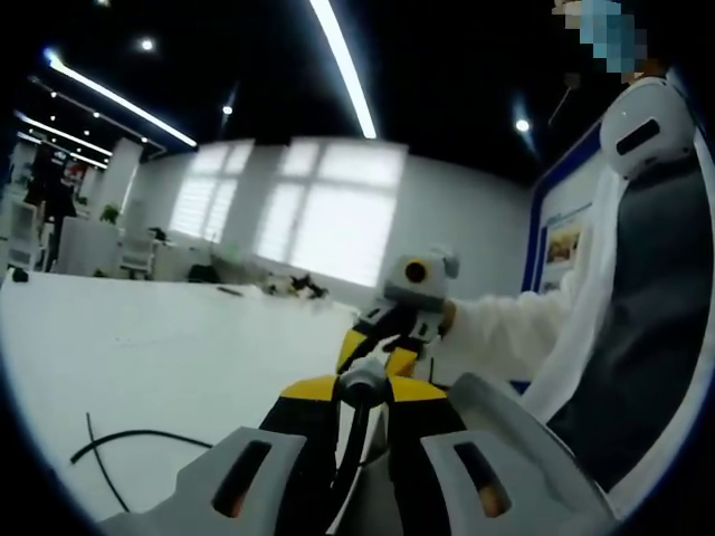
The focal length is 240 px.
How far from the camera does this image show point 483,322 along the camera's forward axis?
32.3cm

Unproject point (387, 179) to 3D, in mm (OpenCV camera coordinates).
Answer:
(285, -987, 2418)

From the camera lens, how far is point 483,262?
7.154ft

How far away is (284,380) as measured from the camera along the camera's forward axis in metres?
0.538

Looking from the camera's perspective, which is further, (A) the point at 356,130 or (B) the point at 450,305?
(A) the point at 356,130

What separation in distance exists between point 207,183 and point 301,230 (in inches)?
75.70

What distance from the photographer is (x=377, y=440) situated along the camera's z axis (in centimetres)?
38.3

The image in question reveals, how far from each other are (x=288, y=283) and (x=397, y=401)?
5.743ft

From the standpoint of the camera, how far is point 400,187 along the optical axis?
2.384 meters

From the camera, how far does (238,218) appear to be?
8.938 feet

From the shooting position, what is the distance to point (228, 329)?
28.94 inches

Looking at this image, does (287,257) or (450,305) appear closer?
(450,305)

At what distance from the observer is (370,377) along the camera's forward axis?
99 millimetres

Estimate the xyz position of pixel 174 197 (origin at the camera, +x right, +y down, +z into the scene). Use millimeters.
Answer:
(-3217, -1274, 3023)

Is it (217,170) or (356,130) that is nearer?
(356,130)

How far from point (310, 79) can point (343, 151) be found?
96.6 cm

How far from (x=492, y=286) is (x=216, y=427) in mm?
2452

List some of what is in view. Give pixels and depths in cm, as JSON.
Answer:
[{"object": "gland", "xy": [364, 383], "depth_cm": 9.6}]
